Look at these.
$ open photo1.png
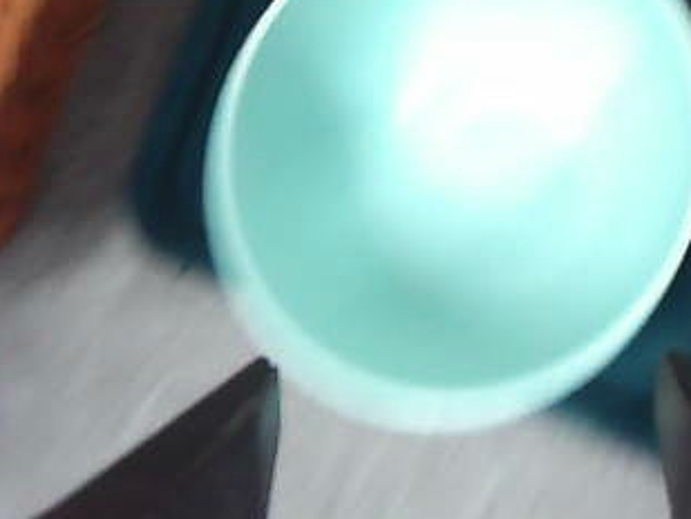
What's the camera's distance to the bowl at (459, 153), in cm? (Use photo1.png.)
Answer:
About 28.2 centimetres from the camera.
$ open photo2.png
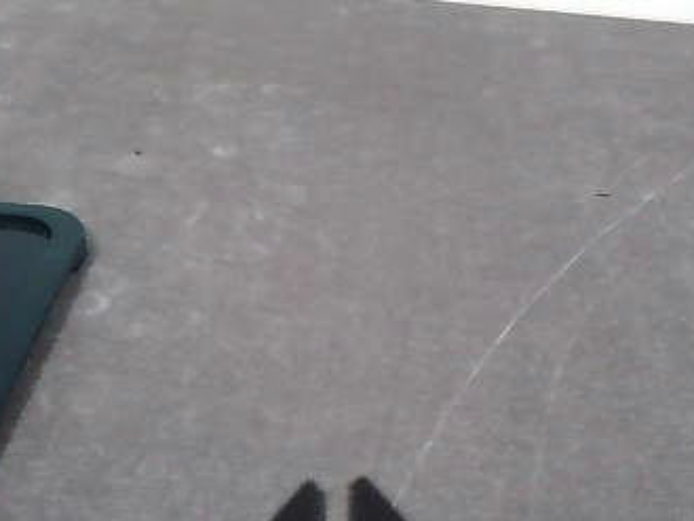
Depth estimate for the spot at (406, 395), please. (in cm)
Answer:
Maybe 32.1 centimetres.
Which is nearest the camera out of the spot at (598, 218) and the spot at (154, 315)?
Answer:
I'd say the spot at (154, 315).
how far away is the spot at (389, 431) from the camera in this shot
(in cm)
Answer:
The camera is 30.6 centimetres from the spot at (389, 431).
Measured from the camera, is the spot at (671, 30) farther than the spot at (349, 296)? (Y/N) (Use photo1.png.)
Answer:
N
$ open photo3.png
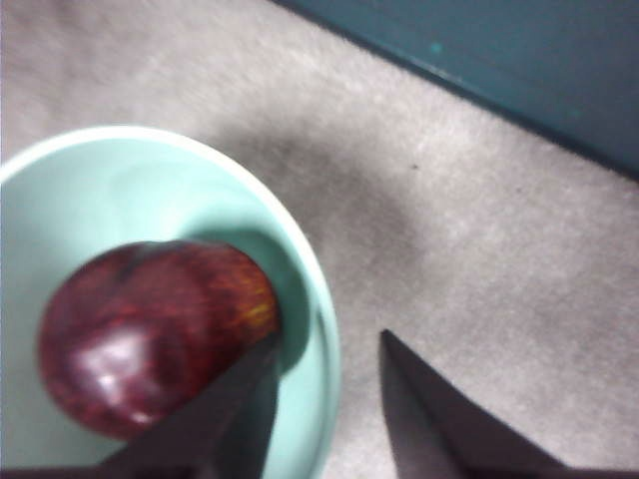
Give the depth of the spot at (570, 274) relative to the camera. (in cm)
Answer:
It's roughly 14.4 centimetres from the lens.
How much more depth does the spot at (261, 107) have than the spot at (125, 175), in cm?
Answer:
Approximately 3.5 centimetres.
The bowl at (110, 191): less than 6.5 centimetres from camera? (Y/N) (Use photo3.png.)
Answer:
N
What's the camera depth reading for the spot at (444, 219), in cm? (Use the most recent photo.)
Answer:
Somewhere near 15.3 centimetres.
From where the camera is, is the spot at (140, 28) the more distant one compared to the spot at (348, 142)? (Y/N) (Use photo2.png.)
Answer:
Y
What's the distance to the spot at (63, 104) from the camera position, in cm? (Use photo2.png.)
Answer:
49.1 centimetres or so.
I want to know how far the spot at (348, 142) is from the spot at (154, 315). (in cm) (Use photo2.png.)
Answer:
Approximately 17.6 centimetres.
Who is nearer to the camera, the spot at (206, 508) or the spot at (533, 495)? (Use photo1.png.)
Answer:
The spot at (206, 508) is closer.
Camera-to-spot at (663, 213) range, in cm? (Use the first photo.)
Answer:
The camera is 22.2 centimetres from the spot at (663, 213).
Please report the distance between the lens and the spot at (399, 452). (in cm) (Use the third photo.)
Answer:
Around 10.1 centimetres.
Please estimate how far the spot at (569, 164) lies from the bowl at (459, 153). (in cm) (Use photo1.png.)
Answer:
Approximately 3.2 centimetres.
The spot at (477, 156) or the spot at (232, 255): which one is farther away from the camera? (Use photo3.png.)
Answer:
I'd go with the spot at (477, 156).
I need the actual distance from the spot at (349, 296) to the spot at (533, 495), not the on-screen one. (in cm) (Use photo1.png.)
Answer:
The distance is about 7.3 centimetres.
